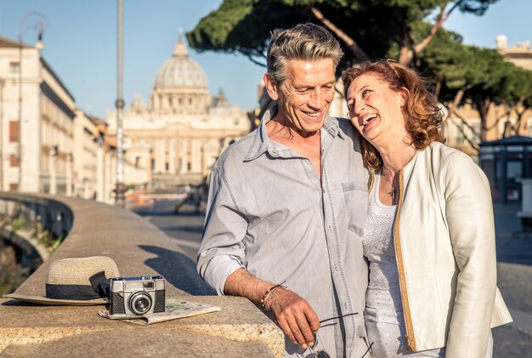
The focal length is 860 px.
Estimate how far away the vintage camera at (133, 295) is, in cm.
226.0
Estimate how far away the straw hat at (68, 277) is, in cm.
256.8
